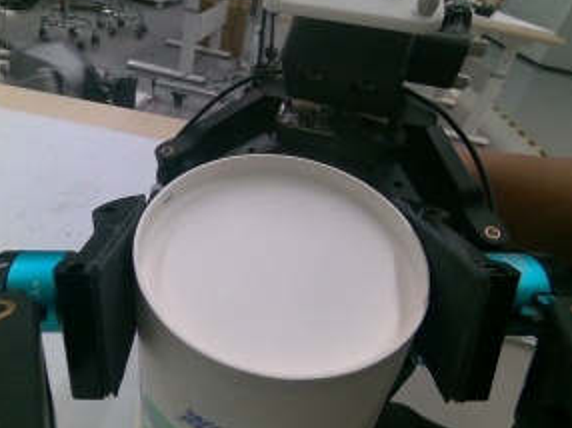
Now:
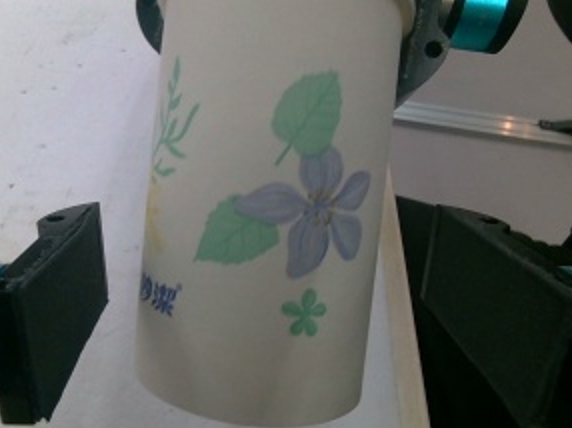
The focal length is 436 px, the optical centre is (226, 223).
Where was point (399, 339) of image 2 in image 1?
out of view
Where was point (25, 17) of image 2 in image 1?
[24, 182]
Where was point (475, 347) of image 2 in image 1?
on the gripper
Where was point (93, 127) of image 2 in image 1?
hidden
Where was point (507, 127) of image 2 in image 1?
hidden
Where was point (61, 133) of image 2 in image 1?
hidden
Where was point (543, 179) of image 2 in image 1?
hidden
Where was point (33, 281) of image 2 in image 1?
on the gripper
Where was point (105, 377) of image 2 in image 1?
out of view
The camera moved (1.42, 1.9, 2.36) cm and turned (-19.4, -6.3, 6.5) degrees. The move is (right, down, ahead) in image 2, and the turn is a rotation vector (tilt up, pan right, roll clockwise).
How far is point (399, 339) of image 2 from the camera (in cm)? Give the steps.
Same point in image 1: out of view, so can't triangulate
Estimated depth ≈ 19.1 cm
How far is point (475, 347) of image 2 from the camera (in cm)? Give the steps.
Same point in image 1: it moves with the camera, so can't triangulate
Estimated depth ≈ 8.5 cm
